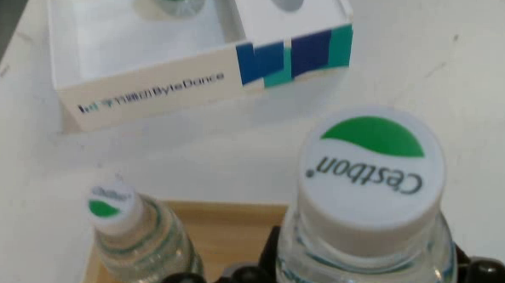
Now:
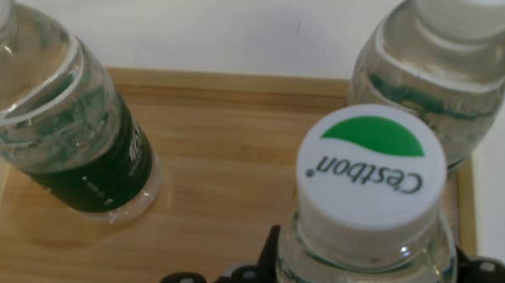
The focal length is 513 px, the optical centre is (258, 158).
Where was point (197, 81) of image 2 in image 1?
[229, 206]
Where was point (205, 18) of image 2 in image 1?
[233, 158]
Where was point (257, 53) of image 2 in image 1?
[271, 184]
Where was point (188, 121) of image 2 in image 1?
[223, 236]
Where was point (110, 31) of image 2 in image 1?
[165, 169]
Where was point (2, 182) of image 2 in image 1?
out of view
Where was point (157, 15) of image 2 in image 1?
[199, 156]
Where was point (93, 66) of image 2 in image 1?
[177, 223]
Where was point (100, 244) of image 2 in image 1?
out of view
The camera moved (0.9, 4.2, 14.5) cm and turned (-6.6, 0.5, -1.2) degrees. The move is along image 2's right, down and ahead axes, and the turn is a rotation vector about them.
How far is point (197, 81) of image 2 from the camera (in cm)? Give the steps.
Match in image 1: (229, 206)
Lens distortion: small
Without the rotation = (229, 206) rotated by (6.6, -0.5, 1.2) degrees = (224, 146)
Disparity in y = 146 - 81 = 65 px
Pixels from centre = 146 - 158 = -12 px
Depth = (focal length × move down - pixels from centre × move ahead) / disparity = (513 × 4.2 - (-12) × 14.5) / 65 = (2154.6 - (-174)) / 65 = 2328.6 / 65 = 35.8 cm
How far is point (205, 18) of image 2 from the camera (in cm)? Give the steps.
Match in image 1: (233, 158)
Lens distortion: small
Without the rotation = (233, 158) rotated by (6.6, -0.5, 1.2) degrees = (229, 98)
Disparity in y = 98 - 18 = 80 px
Pixels from centre = 98 - 158 = -60 px
Depth = (focal length × move down - pixels from centre × move ahead) / disparity = (513 × 4.2 - (-60) × 14.5) / 80 = (2154.6 - (-870)) / 80 = 3024.6 / 80 = 37.8 cm
